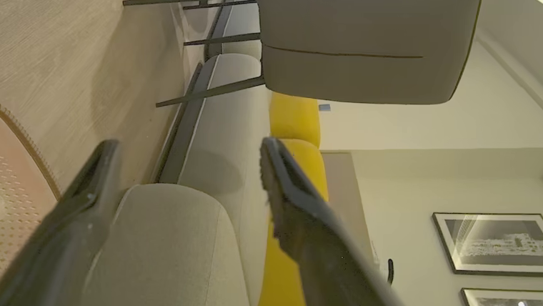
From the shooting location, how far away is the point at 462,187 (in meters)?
2.858

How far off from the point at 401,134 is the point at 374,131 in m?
0.193

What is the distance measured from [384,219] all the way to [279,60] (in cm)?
191.9

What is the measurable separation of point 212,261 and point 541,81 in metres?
3.480

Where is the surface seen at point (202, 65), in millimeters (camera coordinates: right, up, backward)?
(-379, 490, -1869)

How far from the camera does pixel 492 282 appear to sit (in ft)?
7.734

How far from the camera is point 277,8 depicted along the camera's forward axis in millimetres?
981

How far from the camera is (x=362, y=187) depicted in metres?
2.910

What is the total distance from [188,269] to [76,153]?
36.9 cm

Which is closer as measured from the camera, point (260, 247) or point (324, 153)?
point (260, 247)

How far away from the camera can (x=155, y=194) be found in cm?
75.4

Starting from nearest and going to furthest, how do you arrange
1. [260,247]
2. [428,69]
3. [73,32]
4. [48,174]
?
1. [48,174]
2. [73,32]
3. [428,69]
4. [260,247]

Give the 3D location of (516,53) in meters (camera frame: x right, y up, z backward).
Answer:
(2.159, 0.901, -3.407)

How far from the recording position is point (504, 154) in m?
2.762

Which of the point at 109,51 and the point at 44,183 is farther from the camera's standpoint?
the point at 109,51

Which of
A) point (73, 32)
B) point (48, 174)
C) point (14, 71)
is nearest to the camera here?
point (48, 174)

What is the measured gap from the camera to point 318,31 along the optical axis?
3.224ft

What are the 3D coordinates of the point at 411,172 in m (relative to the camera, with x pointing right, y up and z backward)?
(1.037, -0.131, -2.928)

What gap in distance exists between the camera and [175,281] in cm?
61.2

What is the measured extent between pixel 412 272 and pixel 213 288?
6.770 ft

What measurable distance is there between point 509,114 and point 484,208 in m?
0.821

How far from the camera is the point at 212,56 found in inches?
76.54
